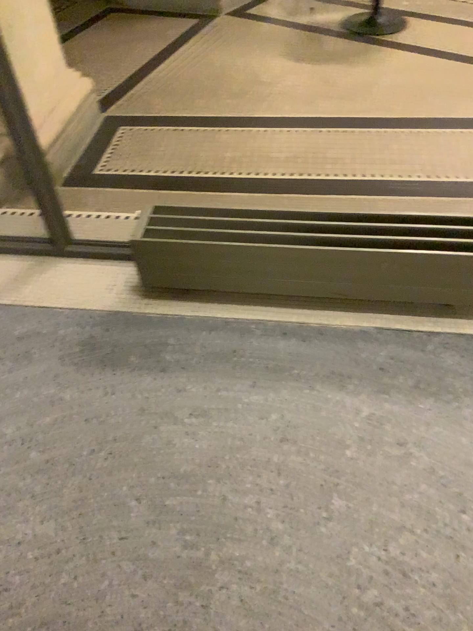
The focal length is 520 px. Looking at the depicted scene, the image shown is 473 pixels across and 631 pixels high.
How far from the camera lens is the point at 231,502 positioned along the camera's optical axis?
1.35m

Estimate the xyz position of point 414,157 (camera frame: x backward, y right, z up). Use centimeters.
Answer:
(-247, 85, 72)

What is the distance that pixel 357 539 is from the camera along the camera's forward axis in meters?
1.27

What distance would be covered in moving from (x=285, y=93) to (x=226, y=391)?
2102 mm

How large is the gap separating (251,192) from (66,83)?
1260 millimetres

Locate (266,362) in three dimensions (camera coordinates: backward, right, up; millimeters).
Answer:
(-1657, 97, -170)

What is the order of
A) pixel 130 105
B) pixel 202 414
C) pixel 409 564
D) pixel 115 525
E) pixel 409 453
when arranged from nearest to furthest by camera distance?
pixel 409 564 → pixel 115 525 → pixel 409 453 → pixel 202 414 → pixel 130 105

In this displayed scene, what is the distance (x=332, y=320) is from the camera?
5.79 ft

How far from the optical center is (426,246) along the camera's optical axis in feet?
5.13

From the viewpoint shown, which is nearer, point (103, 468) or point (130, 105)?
point (103, 468)

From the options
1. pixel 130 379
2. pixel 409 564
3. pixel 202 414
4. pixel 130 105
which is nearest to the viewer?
pixel 409 564

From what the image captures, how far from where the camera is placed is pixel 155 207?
180 cm

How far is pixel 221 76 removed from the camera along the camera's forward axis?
325 cm

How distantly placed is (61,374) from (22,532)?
1.63 feet

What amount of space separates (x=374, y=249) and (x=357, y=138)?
49.2 inches

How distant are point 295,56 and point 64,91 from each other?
1.53 meters

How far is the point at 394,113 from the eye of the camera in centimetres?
278

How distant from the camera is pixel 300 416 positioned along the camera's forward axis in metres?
1.52

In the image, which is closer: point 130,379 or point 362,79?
point 130,379

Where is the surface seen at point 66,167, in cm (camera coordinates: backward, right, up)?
(-258, -84, 70)

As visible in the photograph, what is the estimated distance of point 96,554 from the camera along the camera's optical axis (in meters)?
1.28

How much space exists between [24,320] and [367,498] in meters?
1.28

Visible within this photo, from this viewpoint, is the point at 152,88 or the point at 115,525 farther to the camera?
the point at 152,88
